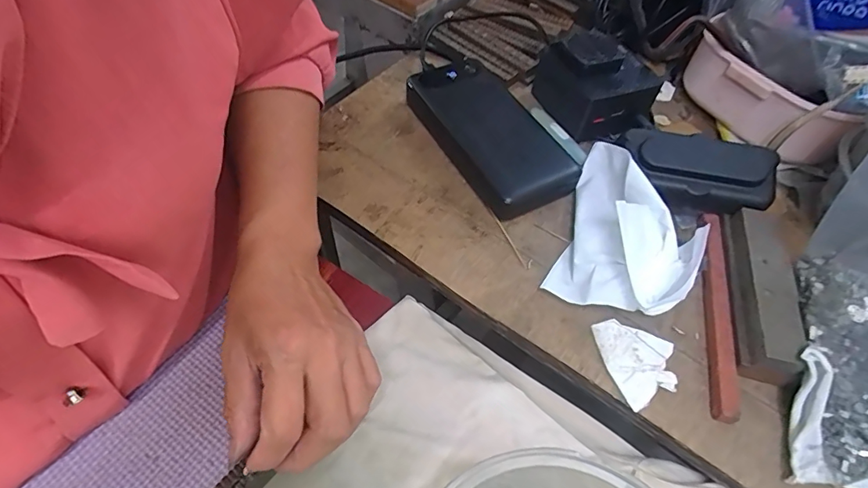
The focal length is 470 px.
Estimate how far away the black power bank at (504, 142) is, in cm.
37.2
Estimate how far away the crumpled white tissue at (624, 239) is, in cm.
31.6
